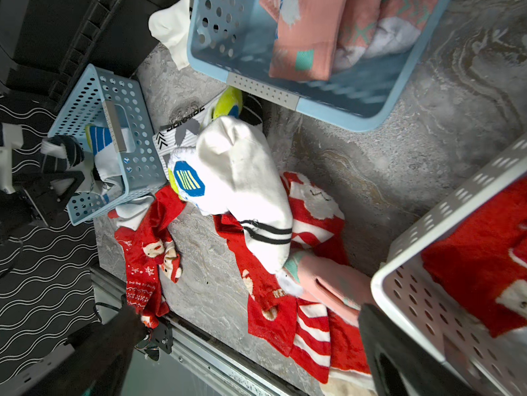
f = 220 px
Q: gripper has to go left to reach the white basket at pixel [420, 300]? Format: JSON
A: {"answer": false}
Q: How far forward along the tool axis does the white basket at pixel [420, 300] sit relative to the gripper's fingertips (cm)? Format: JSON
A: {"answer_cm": 7.0}
